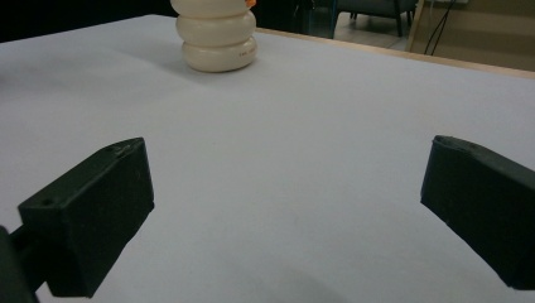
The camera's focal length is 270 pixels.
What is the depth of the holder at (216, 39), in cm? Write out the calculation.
True size ≈ 9.3 cm
Opposite edges: (179, 36), (252, 36)
Size in pixels = 252 - 179 = 73 px
Distance from the camera = focal length × true size / size in pixels = 270 × 9.3 / 73 = 34.4 cm
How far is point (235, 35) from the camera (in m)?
0.337
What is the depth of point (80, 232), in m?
0.056
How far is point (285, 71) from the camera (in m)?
0.360
